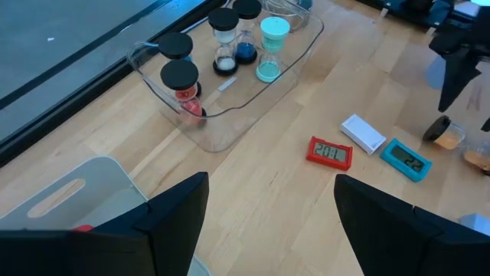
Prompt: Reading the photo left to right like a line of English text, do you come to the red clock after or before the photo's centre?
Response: After

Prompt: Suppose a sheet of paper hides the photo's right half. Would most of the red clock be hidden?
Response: Yes

